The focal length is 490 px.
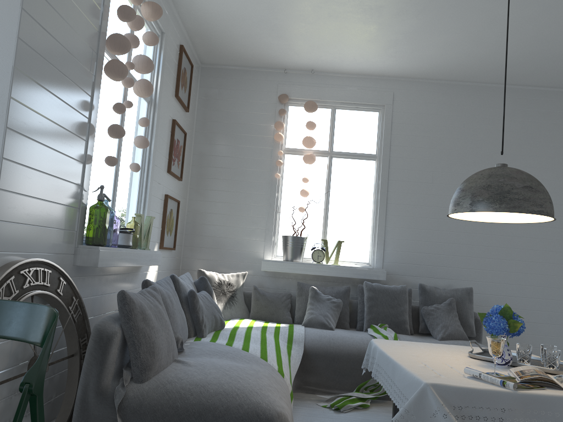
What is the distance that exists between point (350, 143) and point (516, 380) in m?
4.24

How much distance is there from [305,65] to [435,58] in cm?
155

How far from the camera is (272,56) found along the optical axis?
5919 mm

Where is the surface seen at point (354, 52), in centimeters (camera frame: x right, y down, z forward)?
(85, -193, 561)

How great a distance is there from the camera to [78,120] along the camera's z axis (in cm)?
305

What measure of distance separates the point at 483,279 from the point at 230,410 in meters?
4.47

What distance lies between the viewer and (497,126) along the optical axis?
618 cm

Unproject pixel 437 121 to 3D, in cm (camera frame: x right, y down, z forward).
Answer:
(198, -126, 621)

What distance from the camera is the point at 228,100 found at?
630 centimetres

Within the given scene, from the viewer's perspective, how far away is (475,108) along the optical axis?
6.21 metres

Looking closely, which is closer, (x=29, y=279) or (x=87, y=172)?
(x=29, y=279)

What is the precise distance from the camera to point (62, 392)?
3133mm

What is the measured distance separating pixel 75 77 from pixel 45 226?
0.93 m

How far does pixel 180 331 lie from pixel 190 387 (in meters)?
1.03

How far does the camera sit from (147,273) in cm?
476

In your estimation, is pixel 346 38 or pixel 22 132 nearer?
pixel 22 132

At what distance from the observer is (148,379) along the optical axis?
8.71ft

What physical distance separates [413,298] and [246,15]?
3.79 metres

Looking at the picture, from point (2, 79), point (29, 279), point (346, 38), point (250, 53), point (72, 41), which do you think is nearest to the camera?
point (2, 79)

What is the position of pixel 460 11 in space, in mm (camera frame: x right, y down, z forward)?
(1672, -1950, 4555)

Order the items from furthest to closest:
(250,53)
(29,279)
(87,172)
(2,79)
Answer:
1. (250,53)
2. (87,172)
3. (29,279)
4. (2,79)

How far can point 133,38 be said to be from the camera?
3616 millimetres

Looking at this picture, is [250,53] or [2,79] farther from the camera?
[250,53]
